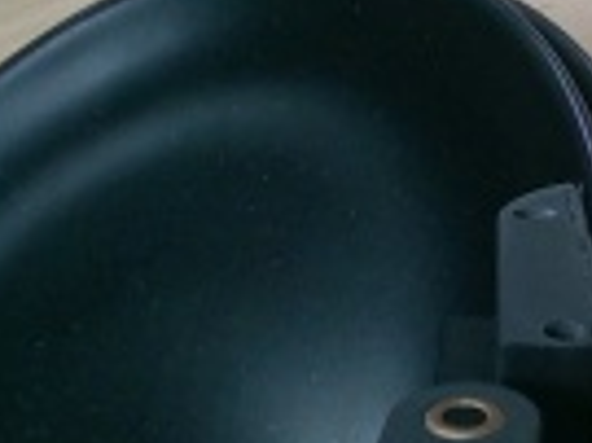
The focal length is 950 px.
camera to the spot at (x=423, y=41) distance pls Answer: Approximately 17.0 centimetres.
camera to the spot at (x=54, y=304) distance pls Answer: Approximately 22.0 centimetres.
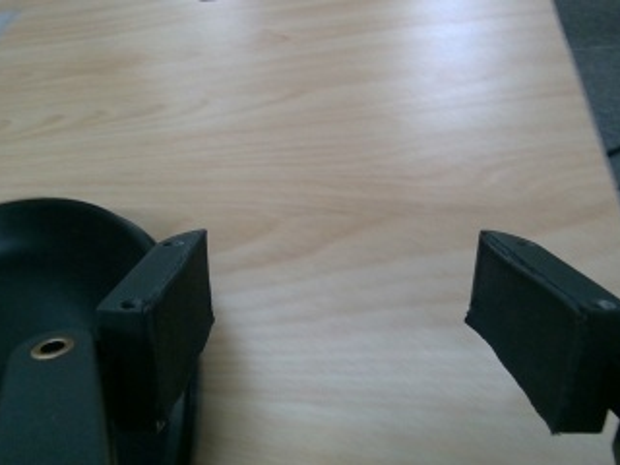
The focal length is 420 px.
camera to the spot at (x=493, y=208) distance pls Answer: Approximately 18.8 centimetres.
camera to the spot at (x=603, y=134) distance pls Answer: Approximately 98.0 centimetres.
